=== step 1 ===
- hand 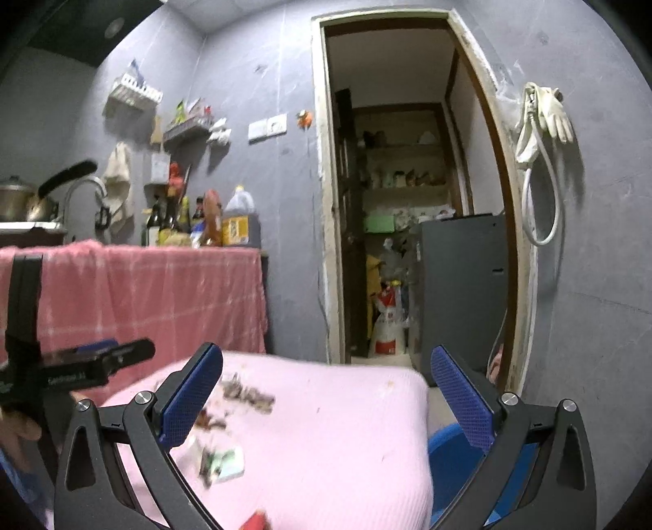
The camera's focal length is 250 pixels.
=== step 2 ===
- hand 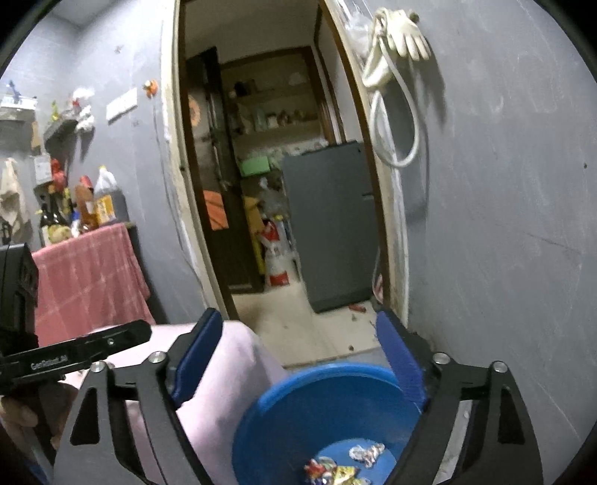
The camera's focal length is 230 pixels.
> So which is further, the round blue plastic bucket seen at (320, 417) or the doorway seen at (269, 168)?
the doorway
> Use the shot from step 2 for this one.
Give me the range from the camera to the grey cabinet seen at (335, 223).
112.0 centimeters
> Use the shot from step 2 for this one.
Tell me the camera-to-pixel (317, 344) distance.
102.2 centimeters
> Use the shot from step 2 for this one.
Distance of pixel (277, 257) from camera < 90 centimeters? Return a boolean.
false
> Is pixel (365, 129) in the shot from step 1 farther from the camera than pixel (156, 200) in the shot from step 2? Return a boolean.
true
